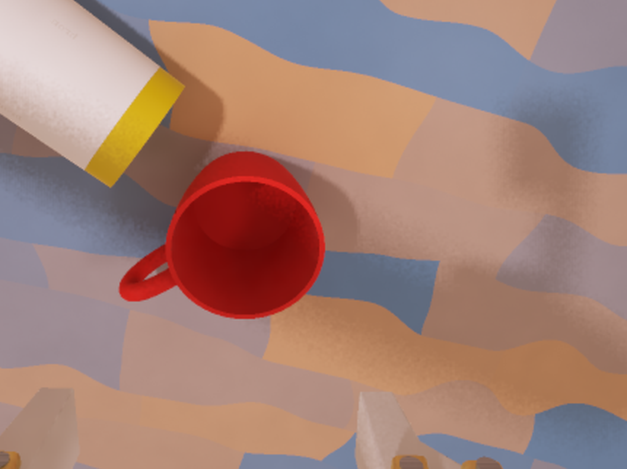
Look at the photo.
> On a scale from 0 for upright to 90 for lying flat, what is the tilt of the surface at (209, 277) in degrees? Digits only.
5
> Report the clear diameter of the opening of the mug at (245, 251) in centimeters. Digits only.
7.3
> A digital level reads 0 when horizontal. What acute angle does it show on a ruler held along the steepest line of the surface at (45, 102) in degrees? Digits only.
9
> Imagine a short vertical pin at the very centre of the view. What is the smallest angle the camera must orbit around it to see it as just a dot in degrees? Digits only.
26
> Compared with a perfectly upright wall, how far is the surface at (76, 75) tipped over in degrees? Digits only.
66
